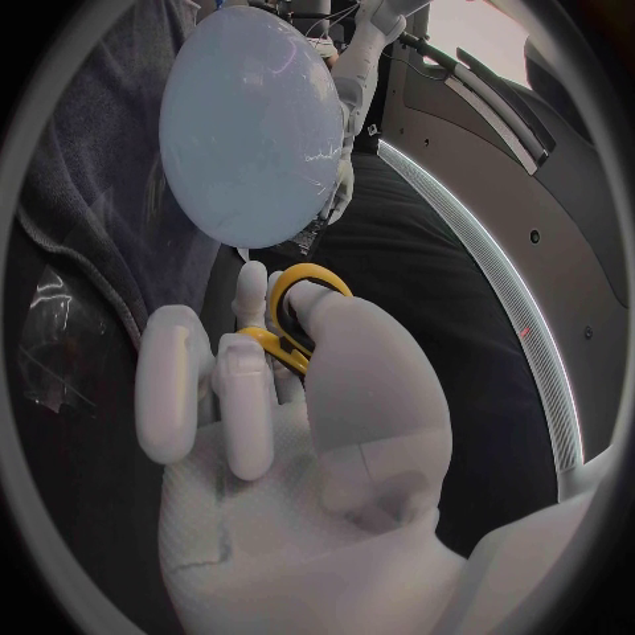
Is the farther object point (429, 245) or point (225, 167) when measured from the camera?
point (429, 245)

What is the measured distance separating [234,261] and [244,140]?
30.3cm

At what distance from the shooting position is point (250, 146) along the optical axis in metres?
0.086

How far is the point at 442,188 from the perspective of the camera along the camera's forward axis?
1314mm

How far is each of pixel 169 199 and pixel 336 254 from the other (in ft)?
2.847

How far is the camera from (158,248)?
11.9 cm

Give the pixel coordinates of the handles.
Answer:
[300, 311]

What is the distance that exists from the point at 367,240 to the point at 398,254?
0.213 metres

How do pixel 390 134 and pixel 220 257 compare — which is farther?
pixel 390 134

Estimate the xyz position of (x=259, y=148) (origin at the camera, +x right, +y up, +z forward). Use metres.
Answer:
(-0.032, 0.084, 0.089)

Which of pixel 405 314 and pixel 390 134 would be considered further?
pixel 390 134

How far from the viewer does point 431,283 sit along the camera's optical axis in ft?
3.052

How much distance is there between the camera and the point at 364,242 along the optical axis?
101.6 centimetres

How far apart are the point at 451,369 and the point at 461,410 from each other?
165mm

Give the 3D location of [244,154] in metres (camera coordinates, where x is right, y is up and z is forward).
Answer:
(-0.042, 0.081, 0.088)

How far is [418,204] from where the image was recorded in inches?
56.81

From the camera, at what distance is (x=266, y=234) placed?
145mm

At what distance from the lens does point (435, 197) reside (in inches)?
55.55
